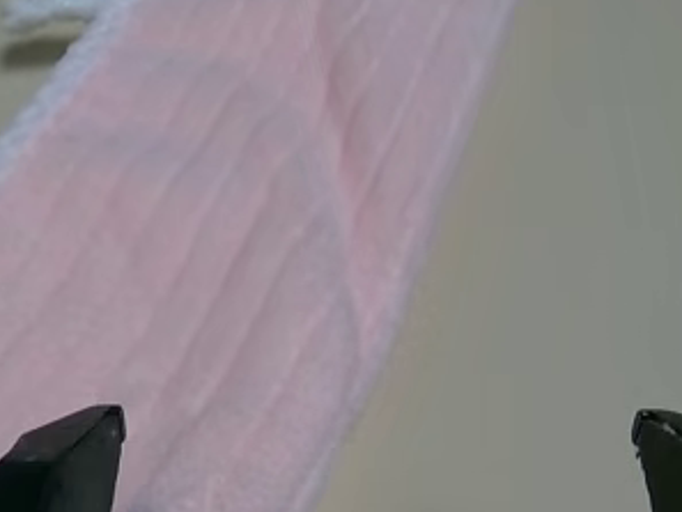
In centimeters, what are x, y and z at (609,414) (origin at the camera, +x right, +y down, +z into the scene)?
(6.1, 3.6, 20.6)

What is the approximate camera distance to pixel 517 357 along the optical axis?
0.708ft

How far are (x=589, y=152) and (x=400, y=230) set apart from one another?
0.070 meters

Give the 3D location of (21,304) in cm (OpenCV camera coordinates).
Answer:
(-7.5, 1.2, 20.8)

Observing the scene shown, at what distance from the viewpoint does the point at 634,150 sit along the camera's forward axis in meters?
0.272

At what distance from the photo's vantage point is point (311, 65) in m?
0.274

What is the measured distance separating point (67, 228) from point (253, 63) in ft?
0.262

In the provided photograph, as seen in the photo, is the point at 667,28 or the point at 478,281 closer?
the point at 478,281

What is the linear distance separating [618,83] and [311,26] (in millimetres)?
97

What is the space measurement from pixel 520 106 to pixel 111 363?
15.0 cm

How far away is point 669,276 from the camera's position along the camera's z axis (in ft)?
0.780

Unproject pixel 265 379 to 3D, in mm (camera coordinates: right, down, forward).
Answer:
(-17, 28, 199)

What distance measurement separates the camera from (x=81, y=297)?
0.691ft

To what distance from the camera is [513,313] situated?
0.225 meters

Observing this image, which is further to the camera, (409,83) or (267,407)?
(409,83)

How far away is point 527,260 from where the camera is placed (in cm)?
23.8

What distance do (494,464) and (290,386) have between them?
1.87 inches

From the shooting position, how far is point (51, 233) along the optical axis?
22.4 cm

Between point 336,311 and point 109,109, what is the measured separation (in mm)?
93

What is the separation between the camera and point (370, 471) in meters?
0.191
